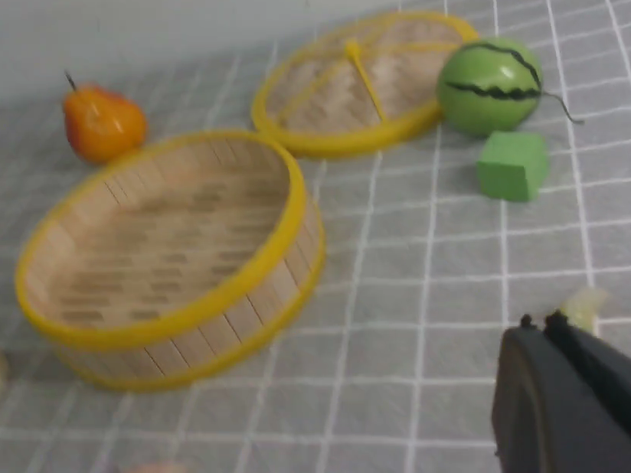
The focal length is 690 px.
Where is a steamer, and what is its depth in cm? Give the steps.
Pixel: (255, 313)
Endpoints: (46, 338), (306, 185)
Span in the image = sqrt((306 - 46)**2 + (338 - 185)**2) = 302 px
Physical span ~ 20.0 cm
Depth = focal length * physical span / span in the image = 690 * 20.0 / 302 = 45.7 cm
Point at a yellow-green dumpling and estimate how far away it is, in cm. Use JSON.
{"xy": [586, 303], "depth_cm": 40.3}
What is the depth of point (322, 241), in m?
0.506
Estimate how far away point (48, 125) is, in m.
0.850
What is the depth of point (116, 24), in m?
0.858
